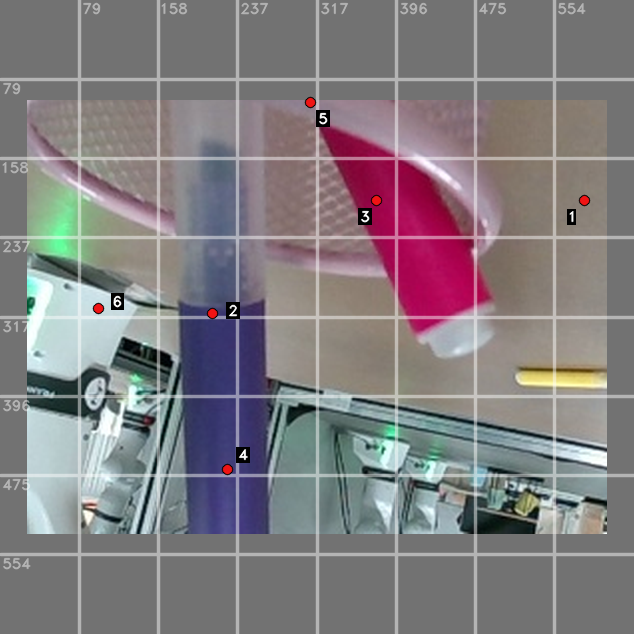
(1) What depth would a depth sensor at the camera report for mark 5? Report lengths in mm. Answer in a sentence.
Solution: Measured from the camera, mark 5 is 101 mm away.
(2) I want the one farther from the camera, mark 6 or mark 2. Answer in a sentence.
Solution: Of mark 6 and mark 2, the one sitting further away is mark 6.
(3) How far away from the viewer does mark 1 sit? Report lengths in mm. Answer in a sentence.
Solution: Mark 1 is at a depth of 353 mm.
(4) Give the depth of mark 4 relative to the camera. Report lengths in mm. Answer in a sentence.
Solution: The range from the camera to mark 4 is 132 mm.
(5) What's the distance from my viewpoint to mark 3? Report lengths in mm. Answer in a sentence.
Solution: From the lens, mark 3 is about 136 mm away.
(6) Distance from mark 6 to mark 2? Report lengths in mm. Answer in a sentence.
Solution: In the real scene, mark 2 and mark 6 are separated by 709 mm, point to point.
